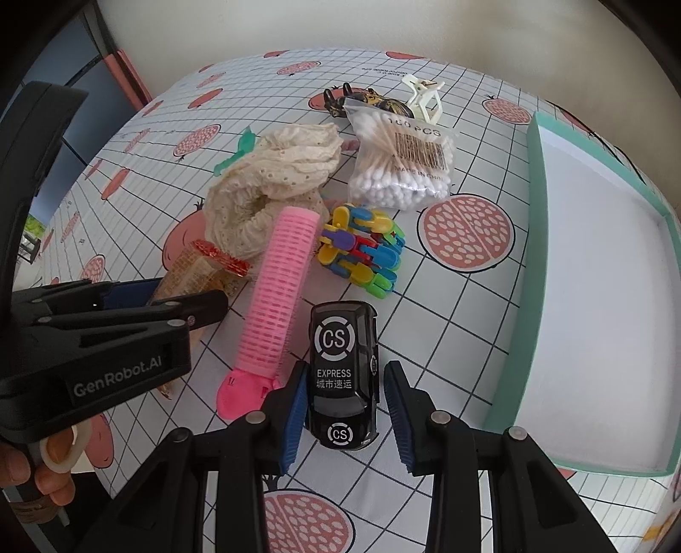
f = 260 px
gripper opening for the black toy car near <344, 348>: 31 mm
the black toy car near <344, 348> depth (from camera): 112 mm
